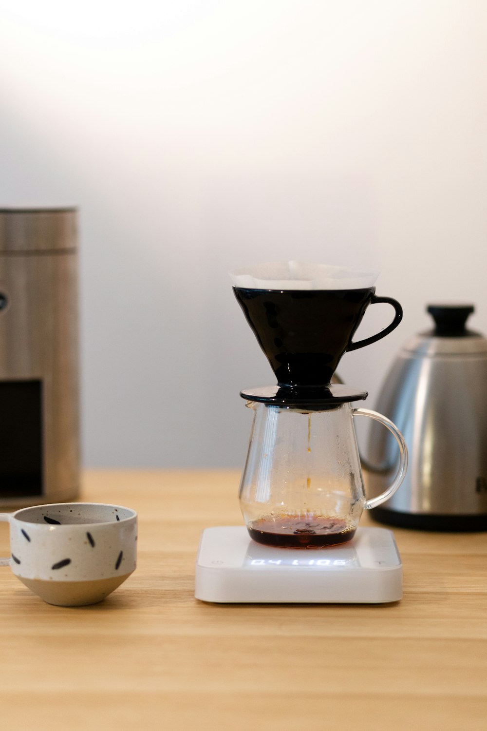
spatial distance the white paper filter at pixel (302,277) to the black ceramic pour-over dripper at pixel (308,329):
6 centimetres
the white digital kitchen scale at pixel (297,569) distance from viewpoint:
105 centimetres
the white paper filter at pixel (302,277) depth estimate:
111 centimetres
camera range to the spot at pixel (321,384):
110 centimetres
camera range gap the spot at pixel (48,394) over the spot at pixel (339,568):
31 centimetres
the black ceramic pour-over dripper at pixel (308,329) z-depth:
107 centimetres
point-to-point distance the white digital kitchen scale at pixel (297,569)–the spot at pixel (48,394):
41 centimetres
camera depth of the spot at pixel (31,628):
100 centimetres
